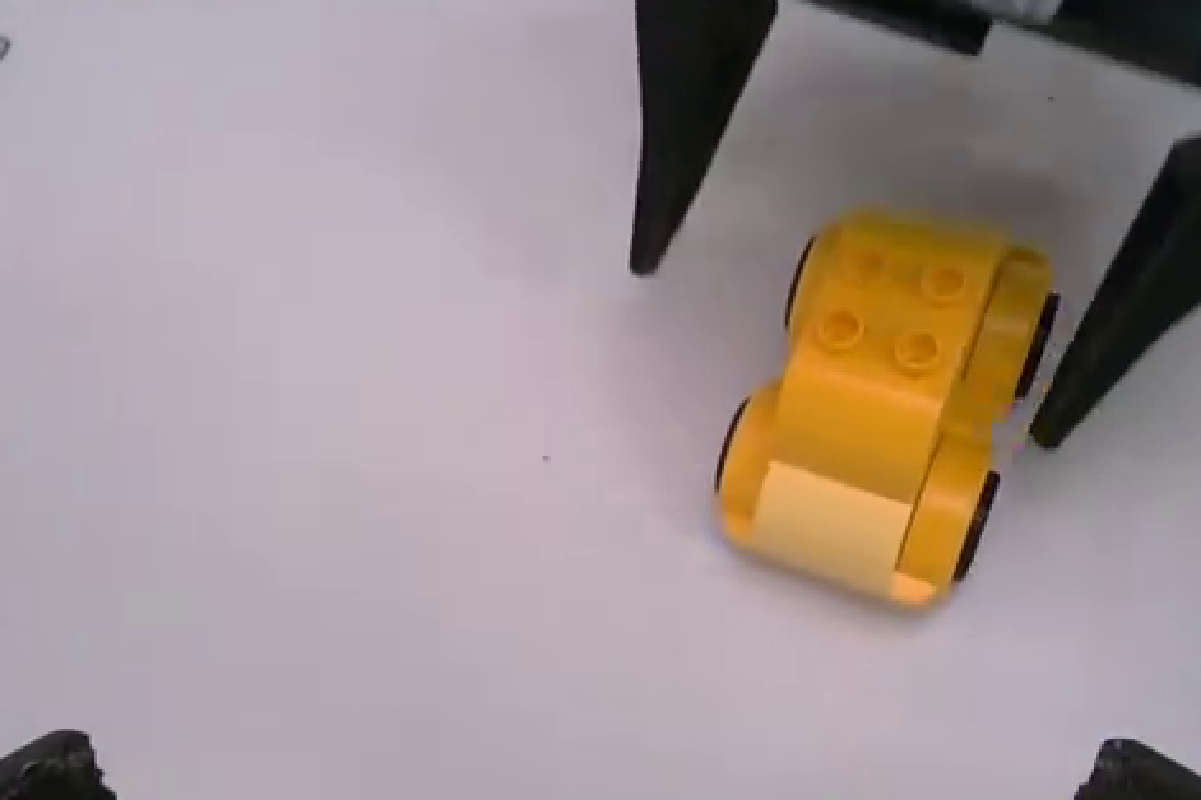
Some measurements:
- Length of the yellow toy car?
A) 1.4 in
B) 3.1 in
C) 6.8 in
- B) 3.1 in
